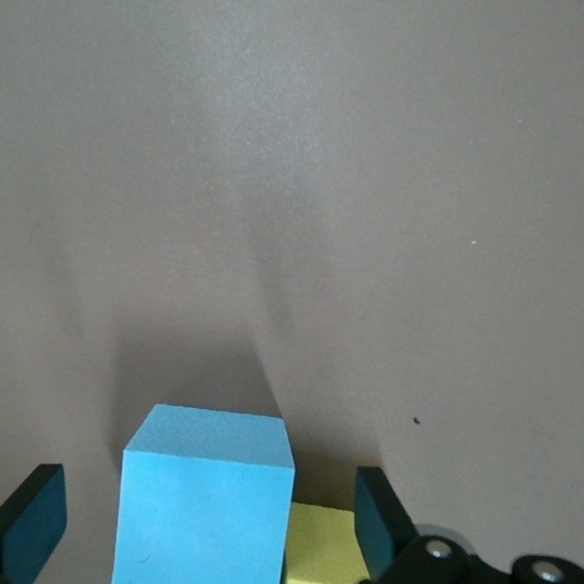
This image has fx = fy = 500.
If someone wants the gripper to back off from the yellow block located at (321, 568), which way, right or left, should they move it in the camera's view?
left
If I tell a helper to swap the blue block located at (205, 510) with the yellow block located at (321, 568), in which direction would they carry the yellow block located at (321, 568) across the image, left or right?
left
